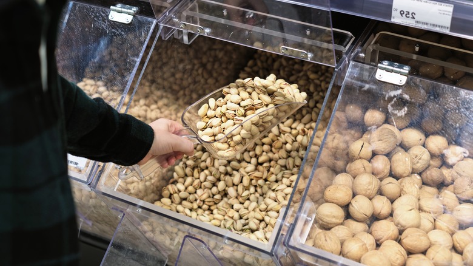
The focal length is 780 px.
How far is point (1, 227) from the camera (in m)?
0.679
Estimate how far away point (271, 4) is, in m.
1.050
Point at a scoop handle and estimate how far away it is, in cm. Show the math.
Pixel: (151, 161)
Edge pixels: (122, 180), (195, 135)
Apparent size = sqrt((195 - 122)^2 + (180 - 135)^2) = 86 px
Physical size: about 11.9 cm
Depth = focal length * physical size / apparent size = 780 * 11.9 / 86 = 107.9 cm
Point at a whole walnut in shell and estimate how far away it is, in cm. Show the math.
Pixel: (384, 231)
Edge pixels: (369, 229), (398, 232)
Apparent size = sqrt((398 - 369)^2 + (232 - 229)^2) = 29 px
Physical size: about 3.6 cm
Depth = focal length * physical size / apparent size = 780 * 3.6 / 29 = 96.8 cm
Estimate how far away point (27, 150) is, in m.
0.675
